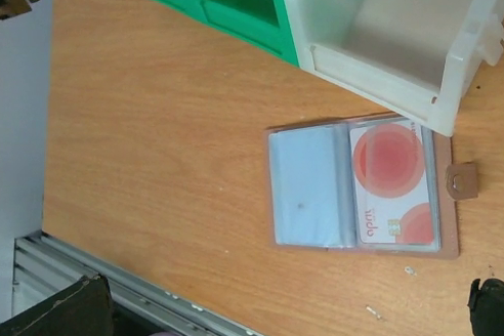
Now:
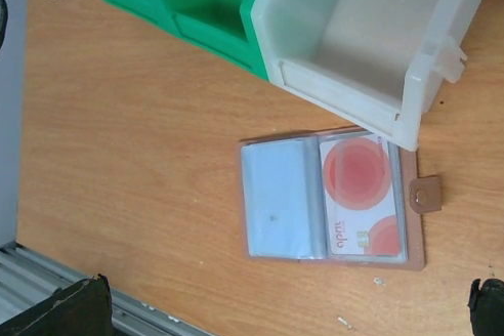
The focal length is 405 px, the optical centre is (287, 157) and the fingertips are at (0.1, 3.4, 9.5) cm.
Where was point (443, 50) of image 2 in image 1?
[486, 29]
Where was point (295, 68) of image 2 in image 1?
[327, 52]
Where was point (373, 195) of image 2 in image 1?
[406, 182]
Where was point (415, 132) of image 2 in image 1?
[453, 116]
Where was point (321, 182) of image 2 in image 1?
[350, 170]
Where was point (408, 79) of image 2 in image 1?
[449, 59]
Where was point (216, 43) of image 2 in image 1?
[245, 29]
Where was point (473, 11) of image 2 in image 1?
out of view
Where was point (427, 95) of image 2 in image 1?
[466, 78]
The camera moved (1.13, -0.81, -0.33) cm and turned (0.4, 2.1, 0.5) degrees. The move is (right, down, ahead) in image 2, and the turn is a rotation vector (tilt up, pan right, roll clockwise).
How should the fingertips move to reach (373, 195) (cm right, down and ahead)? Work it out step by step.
In image 1: (406, 182)
Lens distortion: small
Corrected for the turn = (406, 182) rotated by (-0.4, -2.1, -0.5) degrees = (390, 184)
Shift in x = 390 - 373 = 17 px
Pixels from centre = 390 - 287 = 103 px
Depth = (focal length × move right - pixels from centre × move ahead) / shift = (405 × 1.13 - 103 × (-0.33)) / 17 = (457.65 - (-33.99)) / 17 = 491.64 / 17 = 28.9 cm
Right of the camera = (x - centre x) × depth / focal length = (373 - 287) × 28.9 / 405 = 6.1 cm
Down from the camera = (y - centre y) × depth / focal length = (195 - 157) × 28.9 / 405 = 2.7 cm
From the fingertips = (right, down, depth) - fingertips = (6.1, 2.7, 28.9) - (0.1, 3.4, 9.5) = (6.0, -0.7, 19.4) cm
Is that point where the fingertips would close? no
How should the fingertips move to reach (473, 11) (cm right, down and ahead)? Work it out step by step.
In image 1: out of view, so can't triangulate
Estimated depth ≈ 24.3 cm
Right of the camera ≈ 11.4 cm
Down from the camera ≈ -8.9 cm
From the fingertips = (right, down, depth) - fingertips = (11.4, -8.9, 24.3) - (0.1, 3.4, 9.5) = (11.3, -12.3, 14.8) cm
Is that point where the fingertips would close? no
